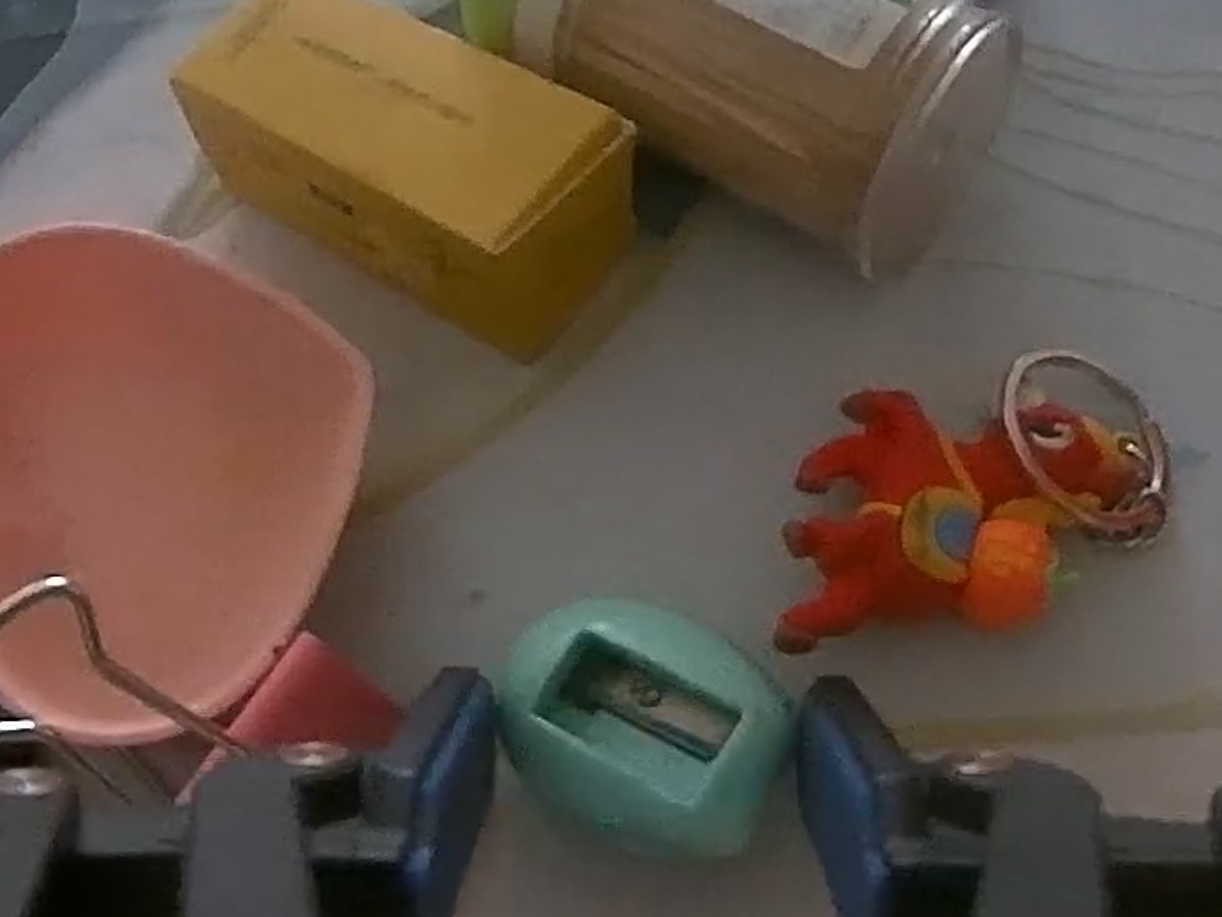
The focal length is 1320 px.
Scanning sideways across the image, starting from which edge, left or right, would the yellow box near (399, 154) turn up sooner?
=> Left
Suppose the yellow box near (399, 154) gets bumped leftward in the photo. Does that move it toward the centre?
=> No
